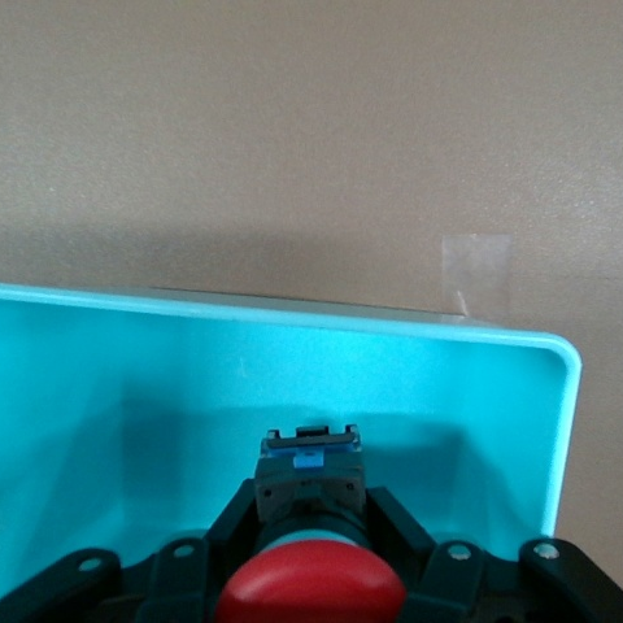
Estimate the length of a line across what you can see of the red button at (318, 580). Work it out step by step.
Physical size ≈ 3.3 cm
Edge pixels: (230, 580), (397, 580)
Size in pixels = 397 - 230 = 167 px
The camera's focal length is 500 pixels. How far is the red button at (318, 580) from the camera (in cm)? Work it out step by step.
Distance from the camera = focal length · physical size / size in pixels = 500 · 3.3 / 167 = 9.9 cm
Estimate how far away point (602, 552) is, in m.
0.190
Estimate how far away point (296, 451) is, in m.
0.145
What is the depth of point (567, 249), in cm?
17.3
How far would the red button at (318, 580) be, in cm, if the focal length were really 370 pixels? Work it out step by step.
Distance from the camera = focal length · physical size / size in pixels = 370 · 3.3 / 167 = 7.3 cm
